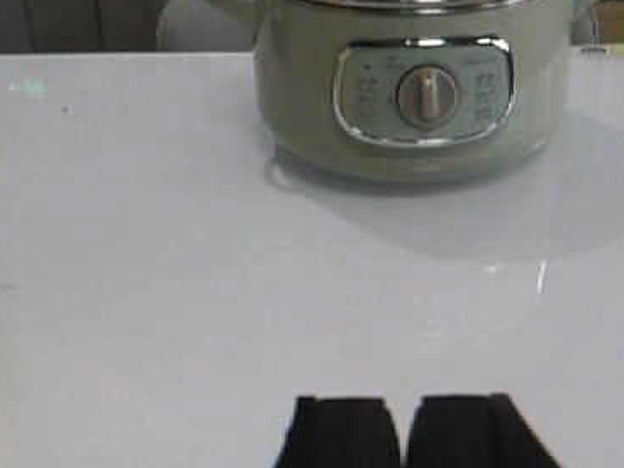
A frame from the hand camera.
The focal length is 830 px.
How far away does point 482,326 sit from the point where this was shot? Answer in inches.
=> ~18.4 inches
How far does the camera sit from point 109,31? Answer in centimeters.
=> ~153.7 centimeters
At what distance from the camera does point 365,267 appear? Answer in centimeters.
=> ~53.2 centimeters
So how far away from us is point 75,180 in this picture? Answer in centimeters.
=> ~65.6 centimeters
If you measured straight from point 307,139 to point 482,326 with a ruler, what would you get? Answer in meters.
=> ~0.204 meters
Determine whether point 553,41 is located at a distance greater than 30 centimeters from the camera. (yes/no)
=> Yes
